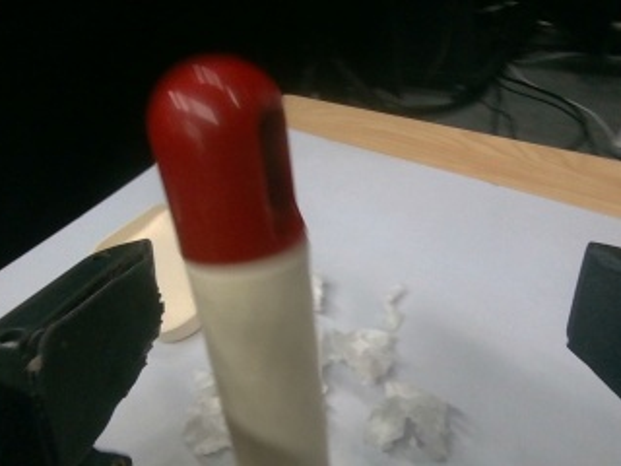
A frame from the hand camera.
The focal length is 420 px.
The distance from the camera to the surface at <129, 284> is 3.0 inches.
The distance from the camera to the surface at <540, 305> is 11.0 inches.
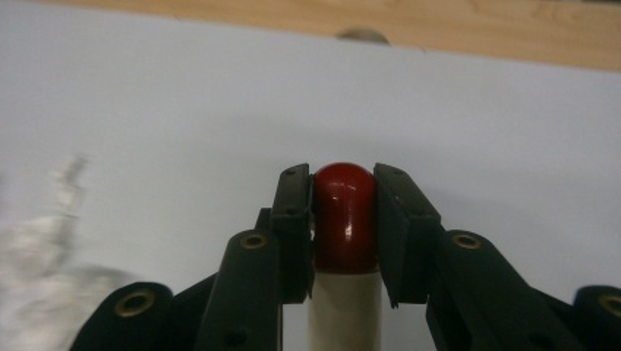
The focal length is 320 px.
The distance from the camera to the surface at <328, 78> is 8.8 inches.
The distance from the camera to the surface at <27, 193> is 8.0 inches.
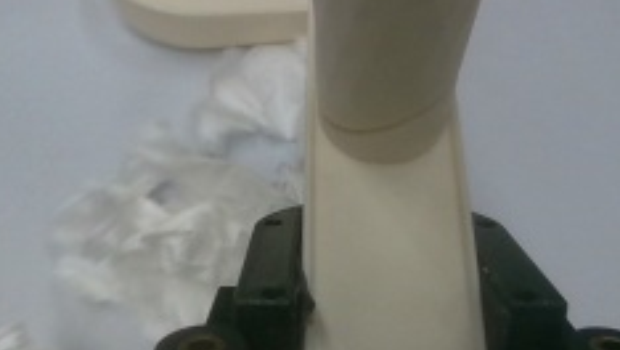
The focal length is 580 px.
The distance from the camera to the surface at <165, 279> is 6.5 inches.
The distance from the camera to the surface at <517, 194> is 8.0 inches.
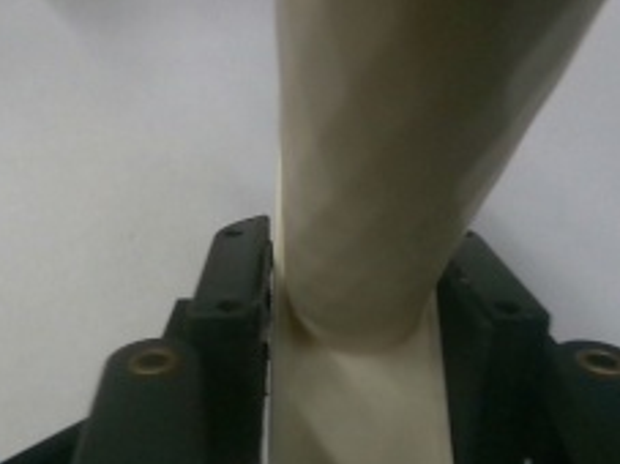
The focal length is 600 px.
The distance from the camera to the surface at <228, 334> is 3.0 inches.
The distance from the camera to the surface at <236, 91> is 9.0 inches.
